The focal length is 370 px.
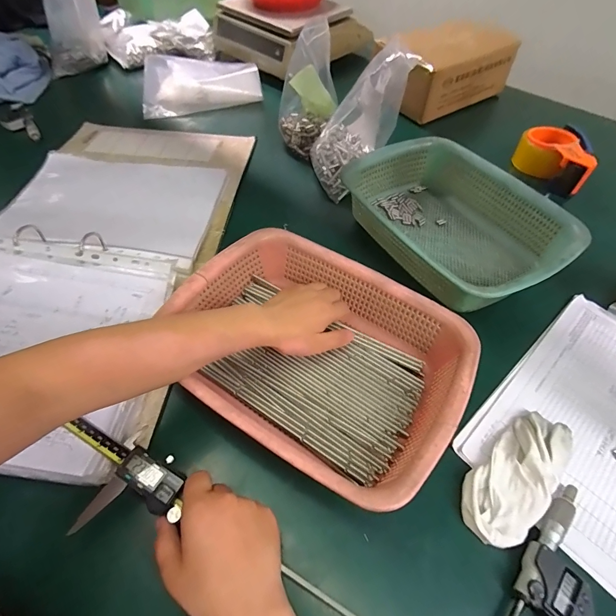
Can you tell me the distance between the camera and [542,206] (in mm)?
501

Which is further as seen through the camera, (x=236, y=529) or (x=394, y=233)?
(x=394, y=233)

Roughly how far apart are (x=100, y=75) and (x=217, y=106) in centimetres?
31.1

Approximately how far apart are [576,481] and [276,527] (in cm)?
29.2

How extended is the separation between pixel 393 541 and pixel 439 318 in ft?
0.721

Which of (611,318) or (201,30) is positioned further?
(201,30)

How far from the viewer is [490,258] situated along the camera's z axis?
0.524m

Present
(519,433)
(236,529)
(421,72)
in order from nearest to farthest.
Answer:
(236,529) < (519,433) < (421,72)

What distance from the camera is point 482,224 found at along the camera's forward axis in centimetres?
56.9

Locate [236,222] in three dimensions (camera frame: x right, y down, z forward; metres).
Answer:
(-0.113, -0.136, 0.587)

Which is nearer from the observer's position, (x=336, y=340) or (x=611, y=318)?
(x=336, y=340)

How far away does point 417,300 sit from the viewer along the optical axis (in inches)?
15.96

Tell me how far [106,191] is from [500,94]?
83.4 centimetres

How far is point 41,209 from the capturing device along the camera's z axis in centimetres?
54.2

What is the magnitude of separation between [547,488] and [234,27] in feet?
3.324

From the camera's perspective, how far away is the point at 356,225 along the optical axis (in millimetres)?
605

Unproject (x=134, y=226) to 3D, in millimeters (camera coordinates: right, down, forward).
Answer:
(-257, -121, 550)

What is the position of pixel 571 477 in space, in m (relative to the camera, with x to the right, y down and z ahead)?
(0.256, 0.165, 0.356)

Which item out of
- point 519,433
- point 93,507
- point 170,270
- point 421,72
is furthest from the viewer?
point 421,72

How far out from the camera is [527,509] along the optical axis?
1.062 feet

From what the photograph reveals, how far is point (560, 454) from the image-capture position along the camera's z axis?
14.33 inches

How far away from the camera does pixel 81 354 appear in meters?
0.267

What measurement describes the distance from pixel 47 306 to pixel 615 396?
648 millimetres
